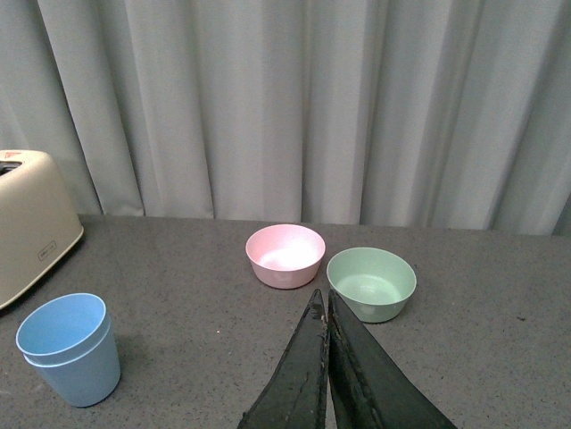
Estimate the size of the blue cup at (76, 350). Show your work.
Physical size ≈ 11.4 cm
Opposite edges: (47, 303), (105, 396)
Size in the image = √((105 - 47)² + (396 - 303)²) = 110 px
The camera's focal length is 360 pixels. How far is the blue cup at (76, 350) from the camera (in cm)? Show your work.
Depth = focal length × physical size / size in the image = 360 × 11.4 / 110 = 37.3 cm
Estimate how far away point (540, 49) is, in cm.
51.2
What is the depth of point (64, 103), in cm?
60.3
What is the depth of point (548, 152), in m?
0.61
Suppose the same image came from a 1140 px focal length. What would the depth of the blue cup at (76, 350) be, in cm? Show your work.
Depth = focal length × physical size / size in the image = 1140 × 11.4 / 110 = 118.1 cm
